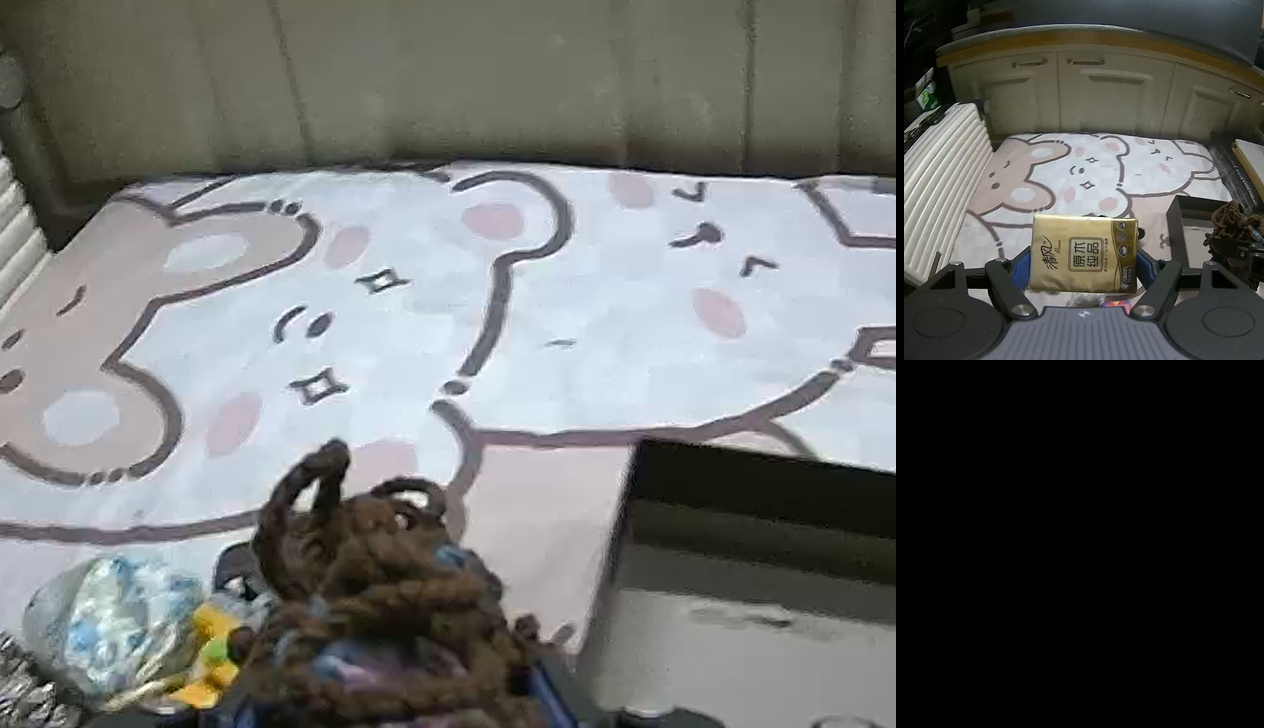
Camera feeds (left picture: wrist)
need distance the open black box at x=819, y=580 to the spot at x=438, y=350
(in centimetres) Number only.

25.7

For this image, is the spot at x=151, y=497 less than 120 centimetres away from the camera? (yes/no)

yes

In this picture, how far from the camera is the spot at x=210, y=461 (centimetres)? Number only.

49.7

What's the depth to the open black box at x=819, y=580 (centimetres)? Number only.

38.6

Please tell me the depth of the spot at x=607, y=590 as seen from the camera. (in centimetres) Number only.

36.1

